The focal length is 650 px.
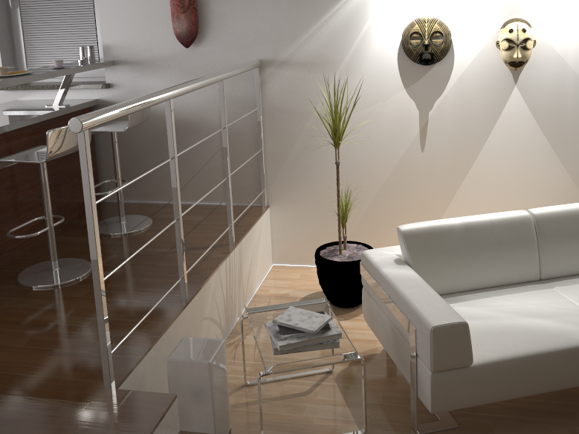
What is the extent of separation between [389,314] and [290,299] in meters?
1.26

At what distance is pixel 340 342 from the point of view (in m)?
2.93

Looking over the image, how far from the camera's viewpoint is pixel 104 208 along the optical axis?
4.84 metres

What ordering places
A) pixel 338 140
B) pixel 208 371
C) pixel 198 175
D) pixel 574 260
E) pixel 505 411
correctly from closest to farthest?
pixel 208 371 < pixel 505 411 < pixel 574 260 < pixel 338 140 < pixel 198 175

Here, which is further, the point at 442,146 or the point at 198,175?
the point at 198,175

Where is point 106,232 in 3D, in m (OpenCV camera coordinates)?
(-1.18, 0.10, 4.27)

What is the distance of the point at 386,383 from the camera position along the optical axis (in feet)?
11.0

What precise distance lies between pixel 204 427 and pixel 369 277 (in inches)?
42.8

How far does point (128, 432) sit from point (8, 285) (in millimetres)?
1606

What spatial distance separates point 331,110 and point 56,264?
178 cm

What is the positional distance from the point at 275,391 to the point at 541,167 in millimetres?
2235

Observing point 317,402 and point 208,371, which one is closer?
point 208,371

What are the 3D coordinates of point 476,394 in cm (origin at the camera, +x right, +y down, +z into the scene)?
(77, 72, 279)

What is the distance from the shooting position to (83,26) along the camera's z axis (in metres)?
4.75

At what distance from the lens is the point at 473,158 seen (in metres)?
4.27

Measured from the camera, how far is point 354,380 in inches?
133

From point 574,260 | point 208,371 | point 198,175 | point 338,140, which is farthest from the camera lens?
point 198,175

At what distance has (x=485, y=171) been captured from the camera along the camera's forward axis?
428 centimetres

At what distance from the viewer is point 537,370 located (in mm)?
2816

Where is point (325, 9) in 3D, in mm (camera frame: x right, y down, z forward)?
(240, -1371, 4172)

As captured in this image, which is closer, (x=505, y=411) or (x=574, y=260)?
(x=505, y=411)

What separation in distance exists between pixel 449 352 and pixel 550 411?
73 centimetres

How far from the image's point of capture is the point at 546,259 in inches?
134
